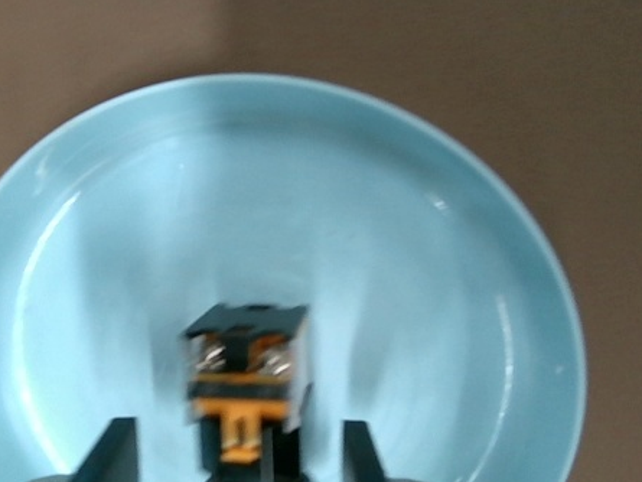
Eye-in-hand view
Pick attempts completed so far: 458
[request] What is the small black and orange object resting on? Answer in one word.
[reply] Plate
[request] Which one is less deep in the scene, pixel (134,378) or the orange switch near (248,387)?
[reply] The orange switch near (248,387).
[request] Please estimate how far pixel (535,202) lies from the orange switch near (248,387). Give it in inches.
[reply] Roughly 4 inches.
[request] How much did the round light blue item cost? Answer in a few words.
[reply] Can't tell from the photo
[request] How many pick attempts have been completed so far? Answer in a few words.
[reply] 458 pick attempts
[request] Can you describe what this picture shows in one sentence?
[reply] A small black, orange and white component sits on a glossy light blue plate on a brown surface, with dark gripper tips at the bottom edge.
